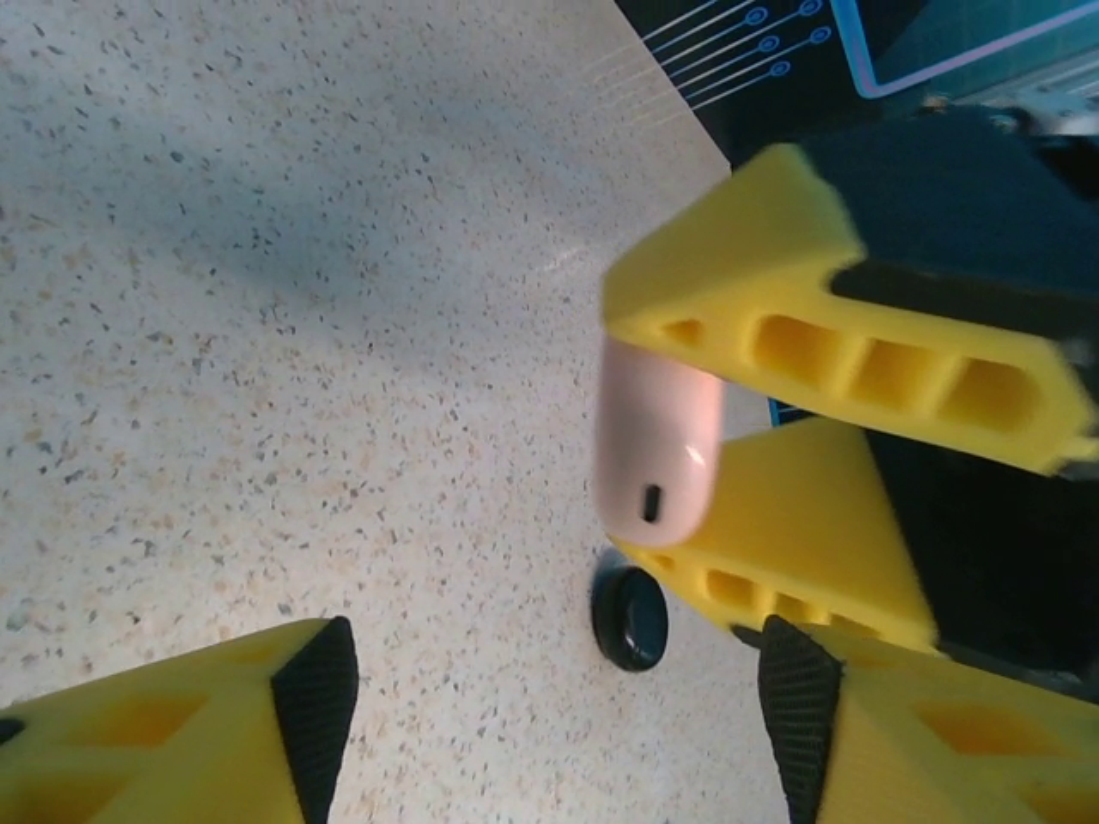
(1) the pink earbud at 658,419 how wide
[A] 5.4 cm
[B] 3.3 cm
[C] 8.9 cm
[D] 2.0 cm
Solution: [D] 2.0 cm
